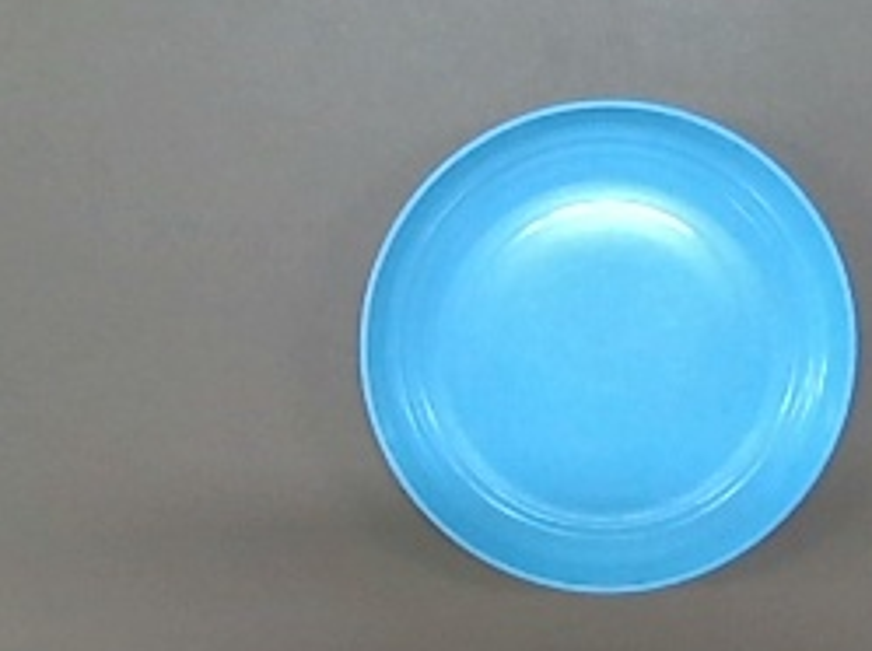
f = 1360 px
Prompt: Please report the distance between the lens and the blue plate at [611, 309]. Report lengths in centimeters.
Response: 55.7cm

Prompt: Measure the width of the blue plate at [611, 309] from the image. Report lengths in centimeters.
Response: 19.6cm

